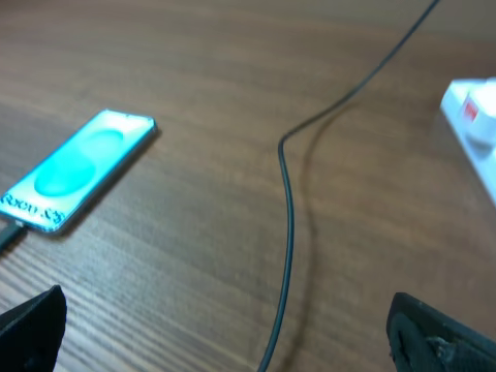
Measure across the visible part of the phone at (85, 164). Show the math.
Real size ≈ 14.6 cm
Endpoints: (20, 222), (143, 115)
Size in pixels = sqrt((143 - 20)^2 + (222 - 115)^2) = 163 px
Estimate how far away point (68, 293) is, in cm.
21.1
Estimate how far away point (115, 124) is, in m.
0.327
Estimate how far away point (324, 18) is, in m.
0.521
